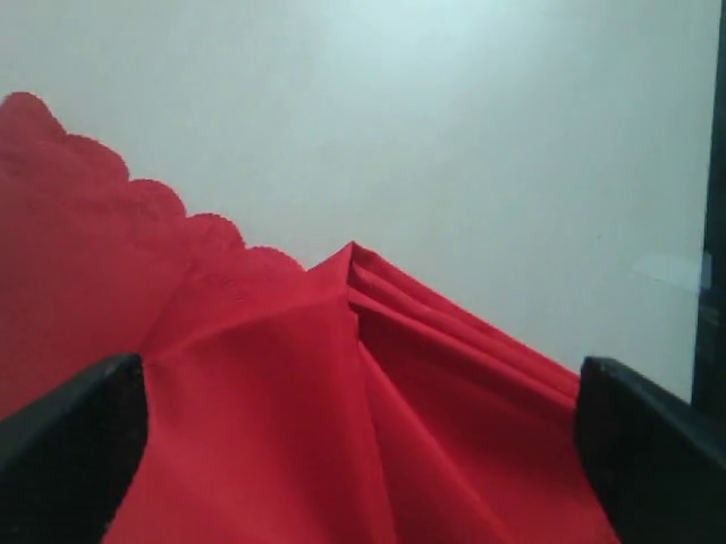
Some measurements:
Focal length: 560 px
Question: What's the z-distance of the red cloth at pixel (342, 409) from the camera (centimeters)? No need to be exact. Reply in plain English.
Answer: The depth of the red cloth at pixel (342, 409) is 23 centimetres.

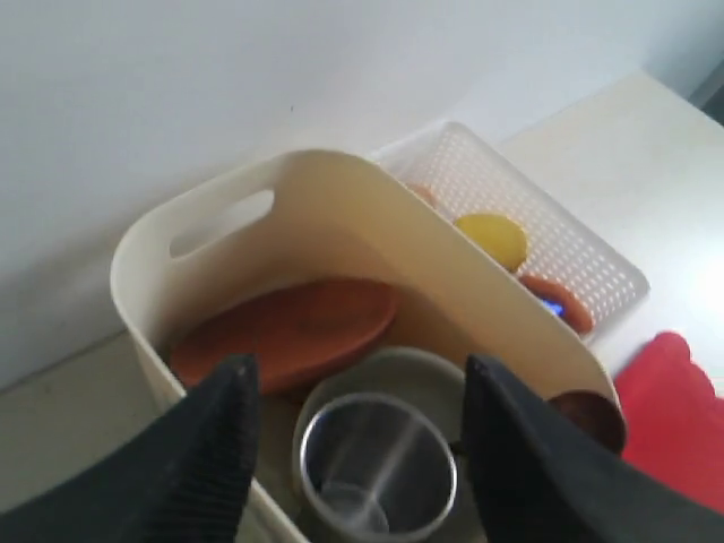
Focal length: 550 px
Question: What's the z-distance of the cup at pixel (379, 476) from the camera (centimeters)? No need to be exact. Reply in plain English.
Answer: The depth of the cup at pixel (379, 476) is 33 centimetres.

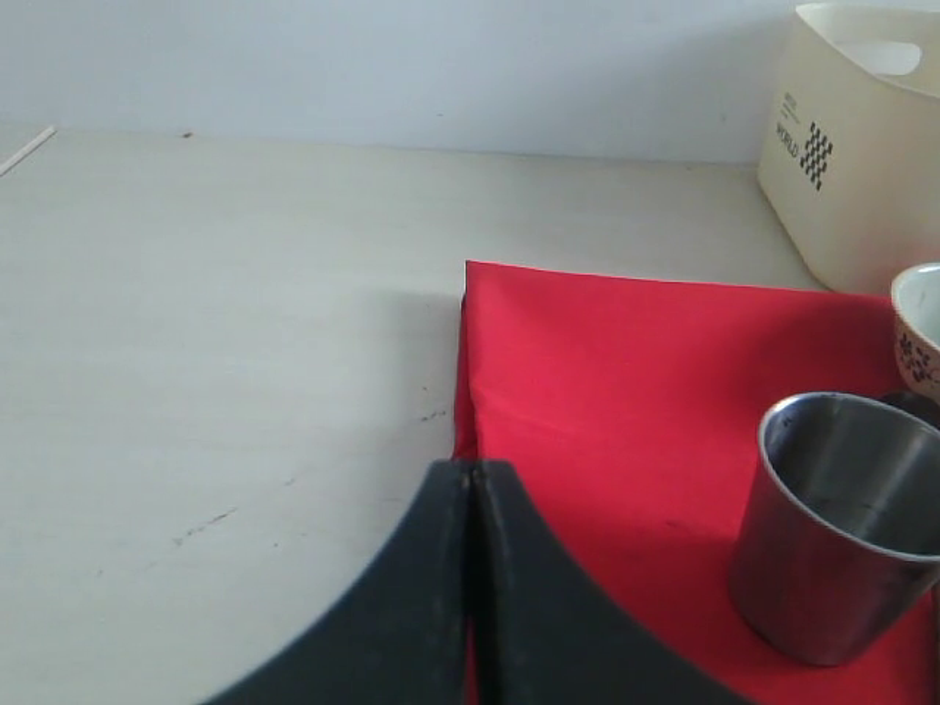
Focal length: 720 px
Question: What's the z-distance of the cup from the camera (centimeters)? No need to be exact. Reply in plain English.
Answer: The depth of the cup is 23 centimetres.

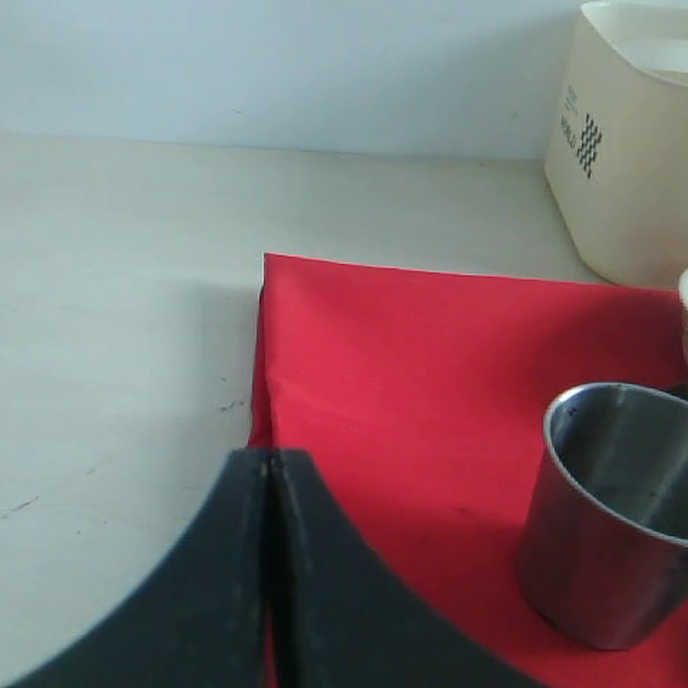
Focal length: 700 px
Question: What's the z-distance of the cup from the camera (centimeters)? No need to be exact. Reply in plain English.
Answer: The depth of the cup is 30 centimetres.

